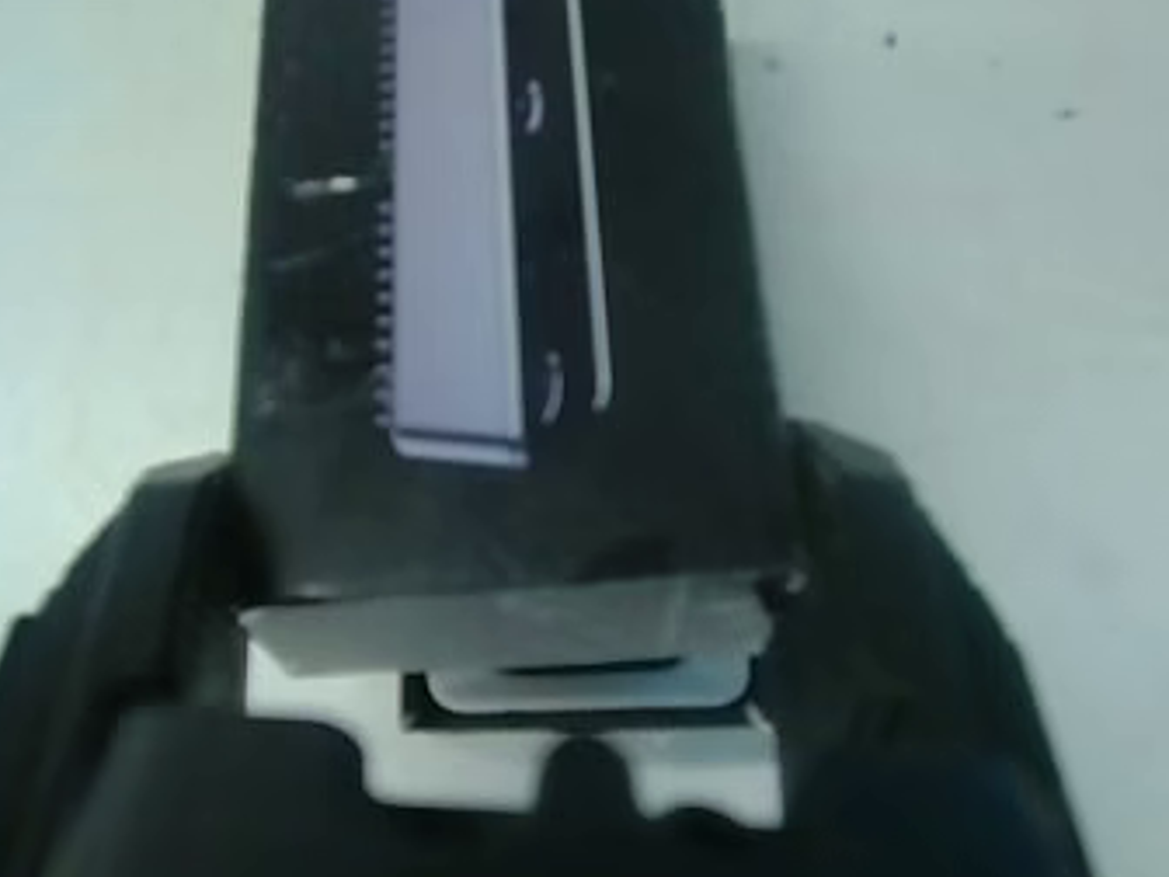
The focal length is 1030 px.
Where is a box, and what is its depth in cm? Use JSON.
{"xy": [513, 461], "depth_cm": 10.2}
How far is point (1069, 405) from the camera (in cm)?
16.3
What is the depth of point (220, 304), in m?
0.173
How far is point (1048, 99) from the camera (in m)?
0.174
